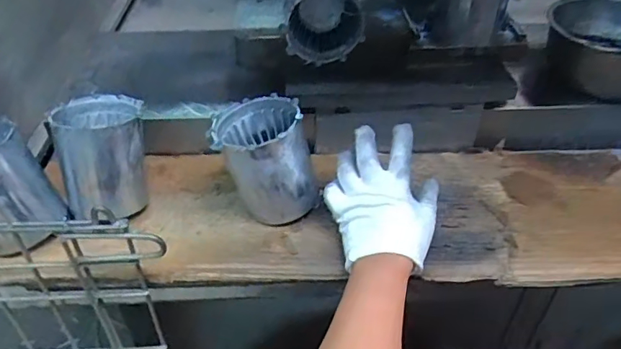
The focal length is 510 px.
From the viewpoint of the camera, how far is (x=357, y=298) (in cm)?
44.5

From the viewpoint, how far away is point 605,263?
51.8 centimetres

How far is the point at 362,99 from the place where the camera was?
610 mm

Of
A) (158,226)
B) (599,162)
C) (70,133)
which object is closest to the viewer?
(70,133)

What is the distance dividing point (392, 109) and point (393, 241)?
18.7 cm

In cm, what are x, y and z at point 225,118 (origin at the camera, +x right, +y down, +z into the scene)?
(-9.2, -6.0, 55.5)

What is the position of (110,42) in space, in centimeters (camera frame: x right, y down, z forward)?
(-28.5, -18.8, 73.1)

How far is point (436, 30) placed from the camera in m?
0.636

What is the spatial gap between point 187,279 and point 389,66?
340 millimetres

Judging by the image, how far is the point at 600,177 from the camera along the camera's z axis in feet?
2.035

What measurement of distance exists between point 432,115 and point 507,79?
0.332 ft

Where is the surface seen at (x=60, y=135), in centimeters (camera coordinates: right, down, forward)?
(-25.4, -4.0, 52.1)

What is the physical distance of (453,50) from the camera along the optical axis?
24.92 inches

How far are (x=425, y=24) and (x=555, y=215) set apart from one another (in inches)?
10.86

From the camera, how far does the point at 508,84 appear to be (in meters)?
0.617

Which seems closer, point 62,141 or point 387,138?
point 62,141

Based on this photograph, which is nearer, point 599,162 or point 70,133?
point 70,133

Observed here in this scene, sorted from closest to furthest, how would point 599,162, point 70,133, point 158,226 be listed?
point 70,133, point 158,226, point 599,162

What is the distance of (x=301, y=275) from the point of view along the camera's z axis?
0.528 m

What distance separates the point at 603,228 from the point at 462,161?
0.564 ft

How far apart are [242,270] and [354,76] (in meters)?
0.264

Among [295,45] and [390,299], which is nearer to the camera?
[390,299]

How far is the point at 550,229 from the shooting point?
550mm
